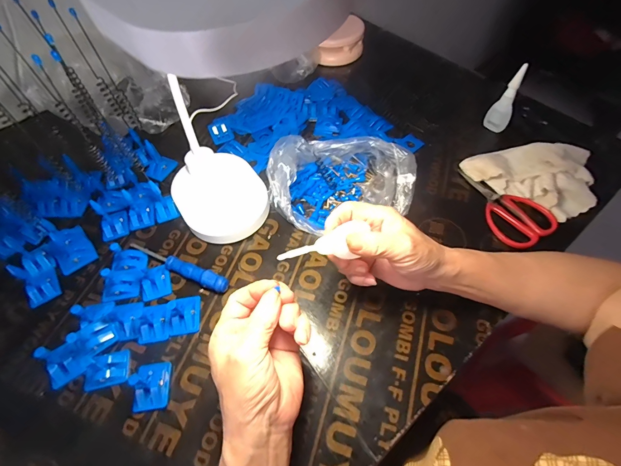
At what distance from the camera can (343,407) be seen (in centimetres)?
32.8

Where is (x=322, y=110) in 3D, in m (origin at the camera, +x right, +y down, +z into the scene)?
(0.022, -0.220, 0.579)

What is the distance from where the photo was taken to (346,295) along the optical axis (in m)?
0.393

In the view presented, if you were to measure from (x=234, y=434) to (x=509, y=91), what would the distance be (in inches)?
22.37

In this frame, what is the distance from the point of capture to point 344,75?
647mm

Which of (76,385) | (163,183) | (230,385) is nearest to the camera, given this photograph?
(230,385)

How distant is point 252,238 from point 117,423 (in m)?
0.250

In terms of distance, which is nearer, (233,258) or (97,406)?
(97,406)

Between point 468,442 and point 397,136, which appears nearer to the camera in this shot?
point 468,442

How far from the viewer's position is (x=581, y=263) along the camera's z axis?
340mm

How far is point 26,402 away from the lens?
0.346 meters

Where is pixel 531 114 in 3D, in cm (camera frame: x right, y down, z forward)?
(36.8, -19.7, 53.7)

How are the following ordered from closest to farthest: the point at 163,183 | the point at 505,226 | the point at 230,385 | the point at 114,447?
1. the point at 230,385
2. the point at 114,447
3. the point at 505,226
4. the point at 163,183

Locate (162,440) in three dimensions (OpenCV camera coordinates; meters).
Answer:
(-0.146, 0.205, 0.317)

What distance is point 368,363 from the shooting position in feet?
1.145

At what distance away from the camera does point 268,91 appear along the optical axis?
60.4 centimetres

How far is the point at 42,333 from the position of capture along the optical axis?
0.383 m

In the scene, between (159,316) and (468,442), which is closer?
(468,442)

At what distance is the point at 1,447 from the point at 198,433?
19.3 cm

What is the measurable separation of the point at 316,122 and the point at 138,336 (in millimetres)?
429

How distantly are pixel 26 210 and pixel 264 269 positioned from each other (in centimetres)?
35.9

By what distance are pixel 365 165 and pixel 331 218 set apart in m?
0.222

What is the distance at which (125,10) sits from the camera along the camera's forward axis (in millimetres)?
168
